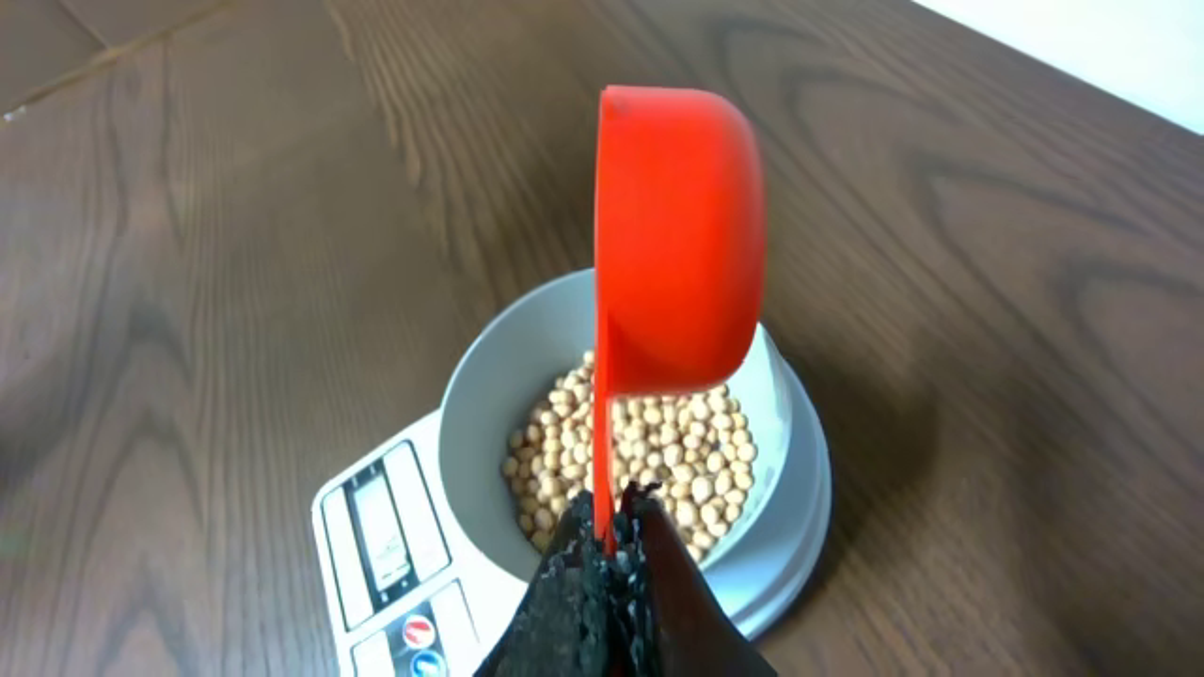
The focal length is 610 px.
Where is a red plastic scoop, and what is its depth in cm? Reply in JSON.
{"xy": [680, 190], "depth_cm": 10.5}
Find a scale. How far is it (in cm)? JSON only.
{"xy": [424, 600], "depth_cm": 25.1}
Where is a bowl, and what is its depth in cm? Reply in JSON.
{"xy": [537, 337], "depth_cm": 24.5}
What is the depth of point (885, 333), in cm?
28.5
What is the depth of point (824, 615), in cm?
22.9
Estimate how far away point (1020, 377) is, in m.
0.258
